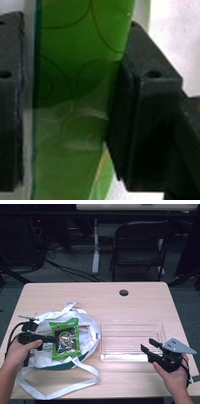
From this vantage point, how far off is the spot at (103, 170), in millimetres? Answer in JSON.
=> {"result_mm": 106}
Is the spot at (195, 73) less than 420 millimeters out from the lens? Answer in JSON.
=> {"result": true}
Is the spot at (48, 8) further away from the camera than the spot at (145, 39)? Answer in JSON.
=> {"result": false}
